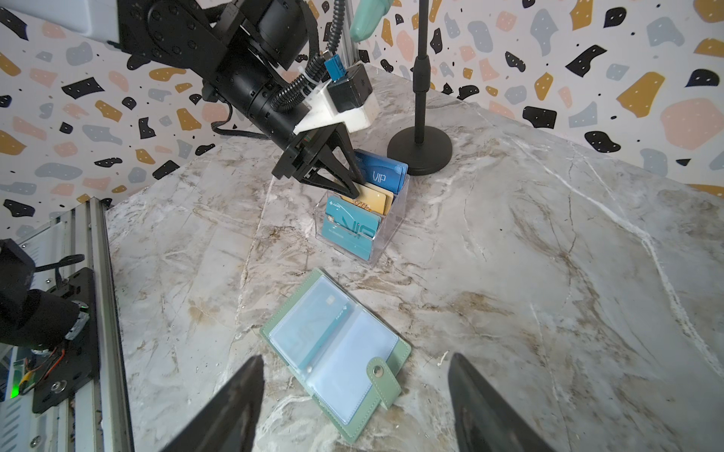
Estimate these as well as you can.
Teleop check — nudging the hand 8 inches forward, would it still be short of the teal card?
no
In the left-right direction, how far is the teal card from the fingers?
left by 1.9 inches
